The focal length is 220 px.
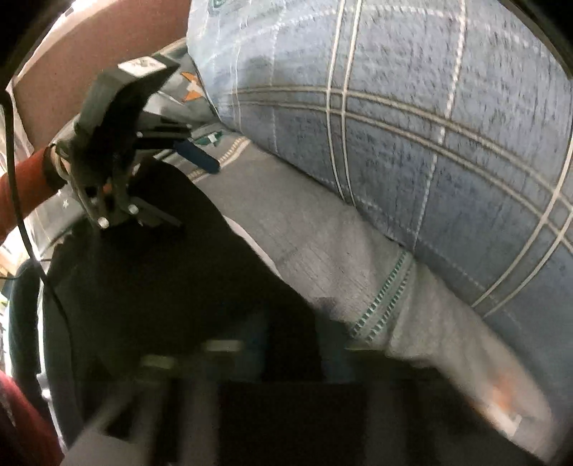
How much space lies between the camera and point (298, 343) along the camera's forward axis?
108mm

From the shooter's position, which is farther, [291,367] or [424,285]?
[424,285]

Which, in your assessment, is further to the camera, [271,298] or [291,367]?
[271,298]

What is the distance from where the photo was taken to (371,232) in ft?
0.512

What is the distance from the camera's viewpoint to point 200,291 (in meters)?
0.130

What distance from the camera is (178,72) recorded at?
250 millimetres

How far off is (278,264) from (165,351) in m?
0.093

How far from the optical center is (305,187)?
0.191 meters

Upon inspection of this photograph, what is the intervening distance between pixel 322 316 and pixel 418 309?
6.0 centimetres

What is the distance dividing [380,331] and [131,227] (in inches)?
8.55

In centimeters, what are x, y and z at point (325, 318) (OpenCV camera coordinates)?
(1.9, 4.0, 11.5)

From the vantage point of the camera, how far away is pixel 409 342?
4.00 inches

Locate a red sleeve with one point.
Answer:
[25, 179]

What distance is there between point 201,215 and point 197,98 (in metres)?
0.262

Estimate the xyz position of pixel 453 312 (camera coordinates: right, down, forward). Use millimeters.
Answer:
(106, 43, 110)

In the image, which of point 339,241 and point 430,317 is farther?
point 339,241

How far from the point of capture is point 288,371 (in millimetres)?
99

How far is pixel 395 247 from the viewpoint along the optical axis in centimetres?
14.6
